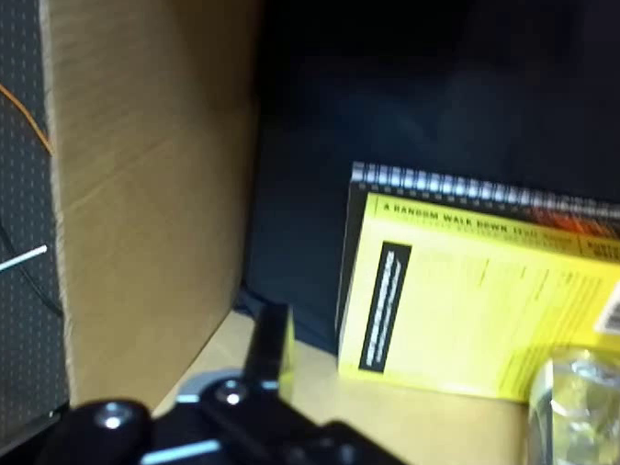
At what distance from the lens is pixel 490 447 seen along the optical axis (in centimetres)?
47.4

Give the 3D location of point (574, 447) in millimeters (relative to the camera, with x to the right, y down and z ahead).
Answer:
(171, 139, 419)

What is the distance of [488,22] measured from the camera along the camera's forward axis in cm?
41.4

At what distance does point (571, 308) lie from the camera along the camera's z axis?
444 mm

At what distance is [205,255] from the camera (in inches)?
18.50

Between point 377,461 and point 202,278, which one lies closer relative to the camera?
point 377,461

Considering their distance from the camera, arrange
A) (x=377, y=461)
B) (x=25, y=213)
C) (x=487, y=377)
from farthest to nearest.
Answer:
(x=25, y=213)
(x=487, y=377)
(x=377, y=461)

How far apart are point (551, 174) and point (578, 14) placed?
98 mm

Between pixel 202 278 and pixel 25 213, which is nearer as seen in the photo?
pixel 202 278

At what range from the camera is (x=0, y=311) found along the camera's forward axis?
150.6 cm

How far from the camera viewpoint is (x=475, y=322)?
1.530 feet

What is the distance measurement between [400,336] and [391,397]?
0.178ft

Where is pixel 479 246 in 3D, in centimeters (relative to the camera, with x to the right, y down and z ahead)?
(11.1, 0.9, 43.4)

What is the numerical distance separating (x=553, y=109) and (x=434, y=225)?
0.340 feet

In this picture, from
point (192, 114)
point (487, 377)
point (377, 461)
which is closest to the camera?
point (377, 461)

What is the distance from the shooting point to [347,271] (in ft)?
1.599

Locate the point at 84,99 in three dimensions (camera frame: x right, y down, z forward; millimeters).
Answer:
(-100, -59, 313)

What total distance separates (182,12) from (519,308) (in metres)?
0.283

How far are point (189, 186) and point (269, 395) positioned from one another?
0.321 meters

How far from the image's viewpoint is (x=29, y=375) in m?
1.522

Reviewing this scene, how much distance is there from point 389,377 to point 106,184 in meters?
0.269

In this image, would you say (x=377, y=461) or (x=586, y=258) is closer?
(x=377, y=461)

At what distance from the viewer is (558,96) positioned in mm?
415
